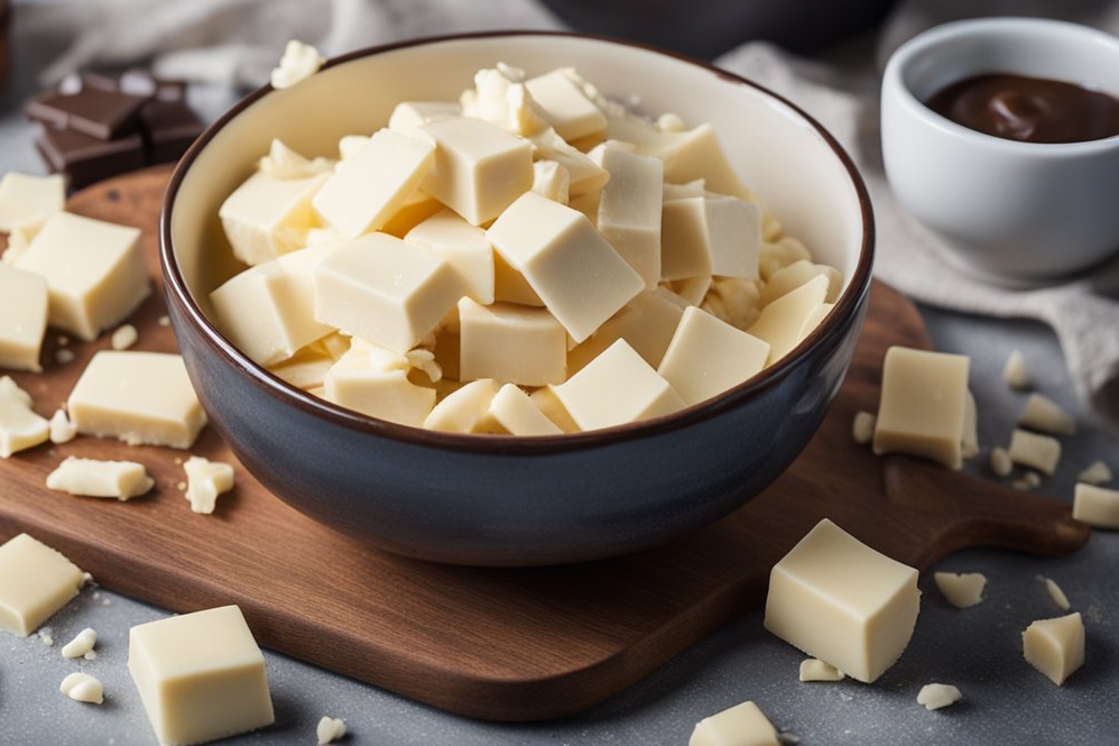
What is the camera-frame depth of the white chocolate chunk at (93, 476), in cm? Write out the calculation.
Edges: (46, 477), (154, 485)
Real size across the view ≈ 2.5 cm
Size in pixels = √((154 - 46)² + (485 - 477)²) = 108 px
Focal length ≈ 2840 px
Distance from the camera = focal length × real size / size in pixels = 2840 × 2.5 / 108 = 65.7 cm
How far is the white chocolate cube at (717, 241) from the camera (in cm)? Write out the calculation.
Edges: (661, 236), (761, 236)
Real size across the view ≈ 2.3 cm
Size in pixels = 761 - 661 = 100 px
Distance from the camera = focal length × real size / size in pixels = 2840 × 2.3 / 100 = 65.3 cm
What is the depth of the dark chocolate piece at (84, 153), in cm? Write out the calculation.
Edges: (36, 149), (146, 158)
Real size across the view ≈ 3.0 cm
Size in pixels = √((146 - 36)² + (158 - 149)²) = 110 px
Distance from the camera = focal length × real size / size in pixels = 2840 × 3.0 / 110 = 77.5 cm
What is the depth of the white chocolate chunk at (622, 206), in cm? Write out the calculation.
Edges: (639, 154), (646, 286)
Real size across the view ≈ 3.0 cm
Size in pixels = √((646 - 639)² + (286 - 154)²) = 132 px
Distance from the camera = focal length × real size / size in pixels = 2840 × 3.0 / 132 = 64.5 cm
